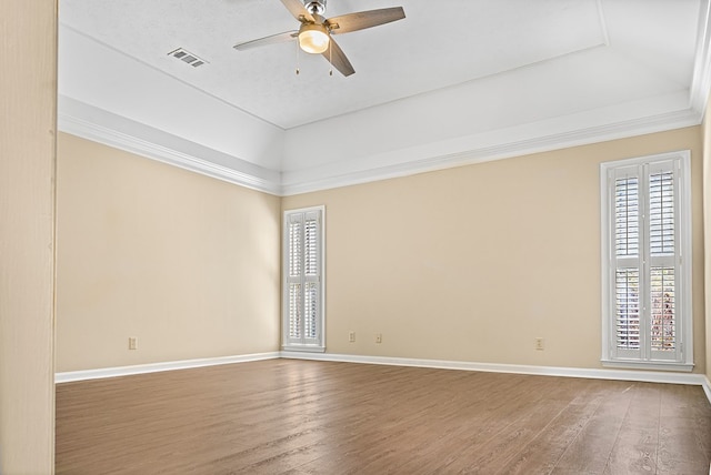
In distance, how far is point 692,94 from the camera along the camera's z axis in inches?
198

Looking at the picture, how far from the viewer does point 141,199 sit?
6.34 m

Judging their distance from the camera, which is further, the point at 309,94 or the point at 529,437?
the point at 309,94

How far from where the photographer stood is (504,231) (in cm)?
642

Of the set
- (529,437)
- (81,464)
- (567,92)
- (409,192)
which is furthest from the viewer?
(409,192)

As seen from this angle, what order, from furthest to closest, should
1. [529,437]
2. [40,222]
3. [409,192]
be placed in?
1. [409,192]
2. [529,437]
3. [40,222]

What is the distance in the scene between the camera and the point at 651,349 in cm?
532

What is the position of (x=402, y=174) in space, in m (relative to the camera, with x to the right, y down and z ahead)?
(0.70, -0.94, 7.39)

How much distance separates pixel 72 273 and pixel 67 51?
2347 millimetres

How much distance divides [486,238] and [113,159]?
15.7 ft

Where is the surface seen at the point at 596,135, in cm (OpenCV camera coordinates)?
(286, -121, 590)

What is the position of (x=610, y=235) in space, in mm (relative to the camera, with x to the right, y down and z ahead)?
(2925, -19, 5691)

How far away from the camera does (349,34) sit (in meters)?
5.17

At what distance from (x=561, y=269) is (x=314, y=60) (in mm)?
3832

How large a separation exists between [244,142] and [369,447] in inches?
225

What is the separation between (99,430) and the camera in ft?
10.8

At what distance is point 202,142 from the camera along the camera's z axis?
7.10 meters

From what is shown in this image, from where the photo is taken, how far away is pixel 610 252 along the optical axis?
5.66 m

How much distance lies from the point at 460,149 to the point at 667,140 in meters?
2.40

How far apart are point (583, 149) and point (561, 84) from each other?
32.1 inches

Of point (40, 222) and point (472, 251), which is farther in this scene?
point (472, 251)

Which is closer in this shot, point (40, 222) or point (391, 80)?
point (40, 222)

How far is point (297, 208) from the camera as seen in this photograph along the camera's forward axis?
845cm
